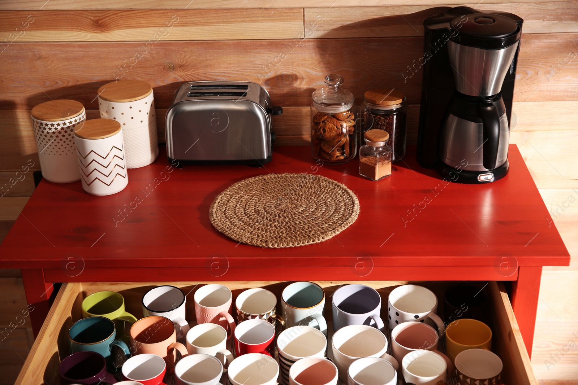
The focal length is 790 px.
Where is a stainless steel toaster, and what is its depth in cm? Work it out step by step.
Pixel: (221, 123)
Edges: (165, 127), (282, 112)
Apparent size = sqrt((282 - 165)^2 + (127 - 112)^2) = 118 px
Real size: about 26.7 cm
Distance from the camera = focal length * real size / apparent size = 790 * 26.7 / 118 = 178.8 cm
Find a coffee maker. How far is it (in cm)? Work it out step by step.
Pixel: (467, 93)
Edges: (461, 182), (474, 10)
Apparent size = sqrt((474 - 461)^2 + (182 - 10)^2) = 172 px
Real size: about 36.7 cm
Distance from the camera = focal length * real size / apparent size = 790 * 36.7 / 172 = 168.6 cm
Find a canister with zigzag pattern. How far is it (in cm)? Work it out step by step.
Pixel: (101, 156)
Edges: (95, 119), (107, 194)
Apparent size = sqrt((107 - 95)^2 + (194 - 119)^2) = 76 px
Real size: about 16.6 cm
Distance from the camera = focal length * real size / apparent size = 790 * 16.6 / 76 = 172.6 cm
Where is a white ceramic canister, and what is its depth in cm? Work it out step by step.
Pixel: (132, 118)
Edges: (118, 80), (148, 164)
Apparent size = sqrt((148 - 118)^2 + (164 - 80)^2) = 89 px
Real size: about 20.5 cm
Distance from the camera = focal length * real size / apparent size = 790 * 20.5 / 89 = 182.0 cm
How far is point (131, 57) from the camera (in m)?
1.855
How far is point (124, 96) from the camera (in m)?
1.779
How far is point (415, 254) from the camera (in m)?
1.545
